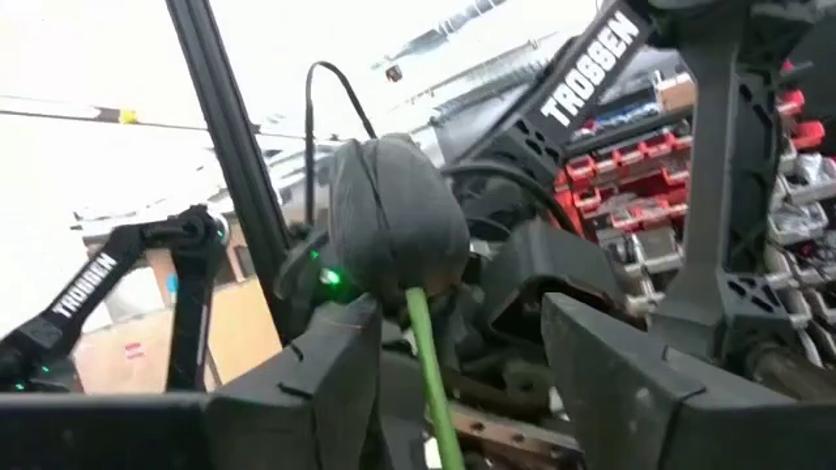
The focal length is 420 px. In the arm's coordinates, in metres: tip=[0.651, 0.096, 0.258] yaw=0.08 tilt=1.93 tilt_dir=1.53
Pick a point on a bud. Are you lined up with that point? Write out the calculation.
Bud: at (393, 222)
Going straight down, the gripper lands at: (460, 309)
Error right in the image ≈ -0.009 m
Error up in the image ≈ -0.004 m
Image right, in the arm's axes = (cos(yaw), sin(yaw)) = (cos(0.08), sin(0.08)) = (0.997, 0.080)
Image up, in the arm's axes = (-sin(yaw), cos(yaw)) = (-0.080, 0.997)
Move = error right × image right + error up × image up = -0.009 × (0.997, 0.080) + (-0.004) × (-0.080, 0.997) = (-0.009, -0.005) m
Target = tip + move = (0.651, 0.096) + (-0.009, -0.005) = (0.642, 0.091) m
Distance to move = √((-0.009)² + (-0.005)²) = 0.010 m
Lined up (within 0.02 m)? 0.010 < 0.02, so yes
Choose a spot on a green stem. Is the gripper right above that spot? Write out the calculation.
Green stem: at (431, 366)
Going straight down, the gripper lands at: (460, 309)
Error right in the image ≈ -0.012 m
Error up in the image ≈ -0.006 m
Image right, in the arm's axes = (cos(yaw), sin(yaw)) = (cos(0.08), sin(0.08)) = (0.997, 0.080)
Image up, in the arm's axes = (-sin(yaw), cos(yaw)) = (-0.080, 0.997)
Move = error right × image right + error up × image up = -0.012 × (0.997, 0.080) + (-0.006) × (-0.080, 0.997) = (-0.011, -0.007) m
Target = tip + move = (0.651, 0.096) + (-0.011, -0.007) = (0.640, 0.089) m
Distance to move = √((-0.011)² + (-0.007)²) = 0.013 m
Lined up (within 0.02 m)? 0.013 < 0.02, so yes
